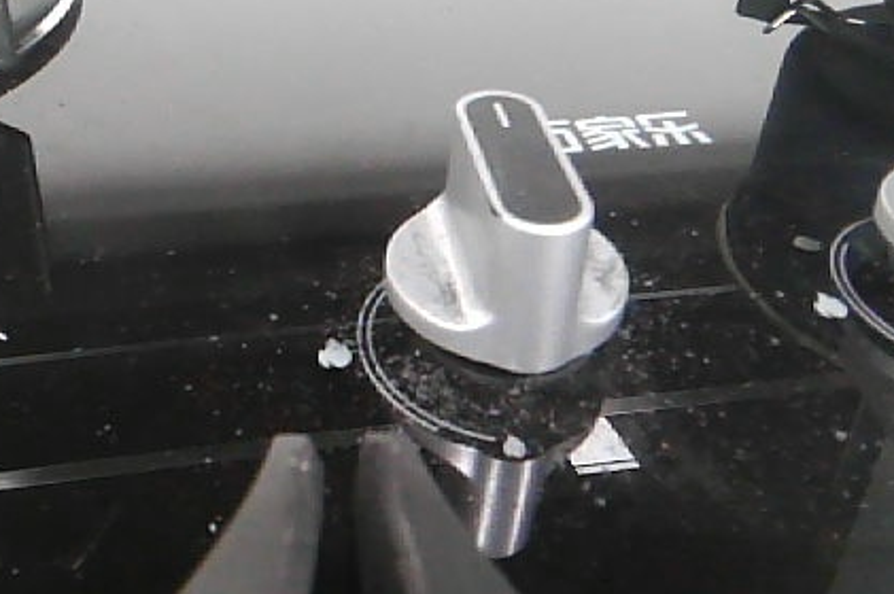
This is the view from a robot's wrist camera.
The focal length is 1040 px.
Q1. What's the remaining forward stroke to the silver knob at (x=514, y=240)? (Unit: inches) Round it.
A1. 2 in

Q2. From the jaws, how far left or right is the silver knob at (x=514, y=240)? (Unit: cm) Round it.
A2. 3 cm to the right

